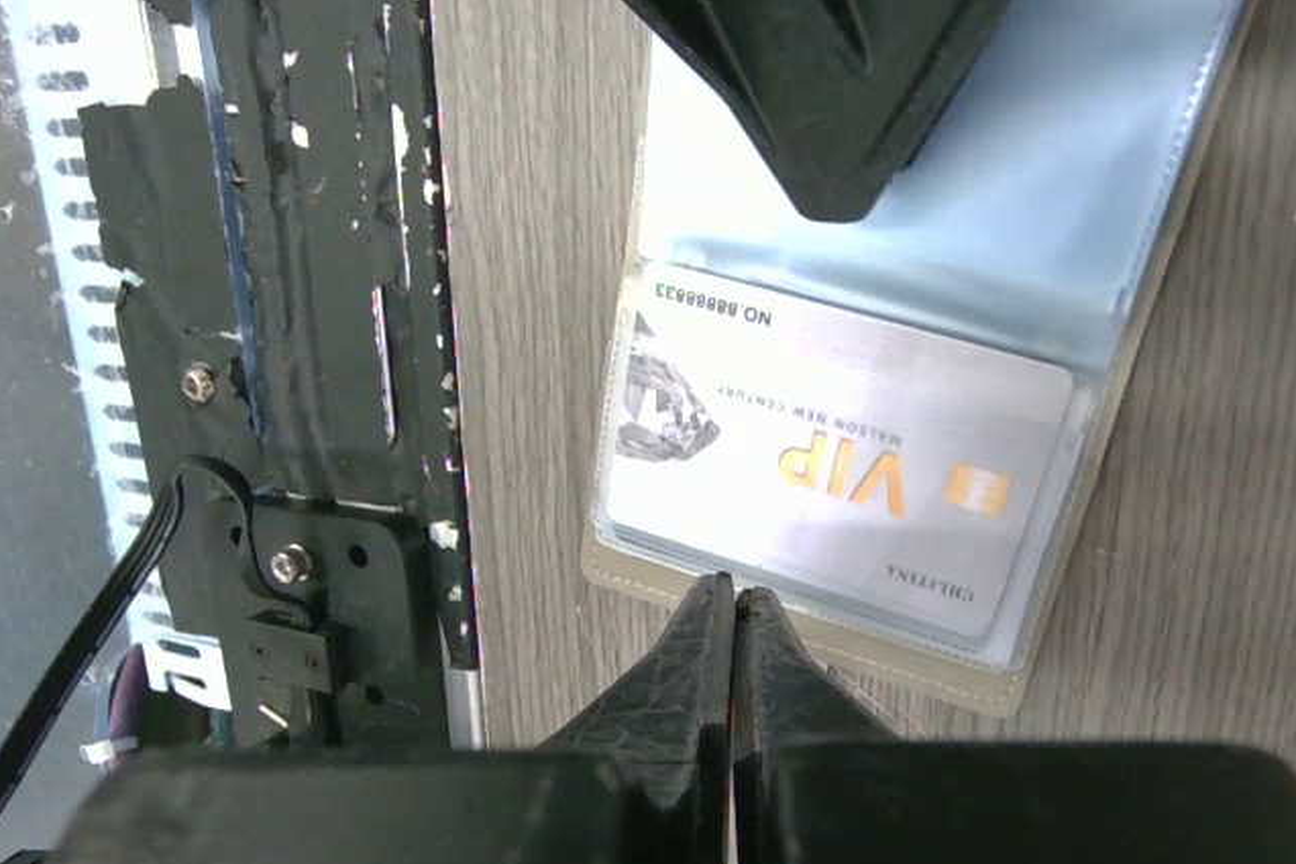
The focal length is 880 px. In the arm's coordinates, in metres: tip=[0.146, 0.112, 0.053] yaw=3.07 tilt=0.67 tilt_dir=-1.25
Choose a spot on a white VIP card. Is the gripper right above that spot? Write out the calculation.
White VIP card: pixel (830, 441)
Where the gripper would land: (788, 540)
Gap right in the image ~ 0.008 m
Gap up in the image ~ 0.022 m
Image right, in the arm's axes = (cos(yaw), sin(yaw)) = (cos(3.07), sin(3.07)) = (-0.997, 0.072)
Image up, in the arm's axes = (-sin(yaw), cos(yaw)) = (-0.072, -0.997)
Move = gap right * image right + gap up * image up = 0.008 * (-0.997, 0.072) + 0.022 * (-0.072, -0.997) = (-0.010, -0.021) m
Goal = tip + move = (0.146, 0.112) + (-0.010, -0.021) = (0.136, 0.091) m
Length of the move = sqrt((-0.010)**2 + (-0.021)**2) = 0.023 m
Lined up (within 0.02 m)? 0.023 >= 0.02, so no
